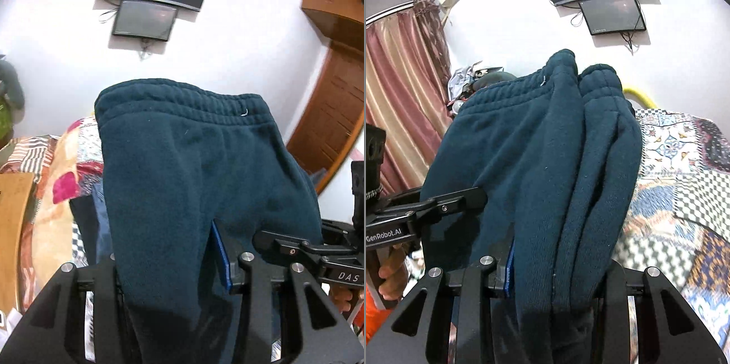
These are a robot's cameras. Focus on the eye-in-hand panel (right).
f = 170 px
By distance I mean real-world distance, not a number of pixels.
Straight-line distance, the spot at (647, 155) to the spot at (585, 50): 104.8 cm.
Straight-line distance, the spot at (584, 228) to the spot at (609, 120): 6.3 cm.
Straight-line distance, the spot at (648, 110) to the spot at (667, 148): 20.8 cm.
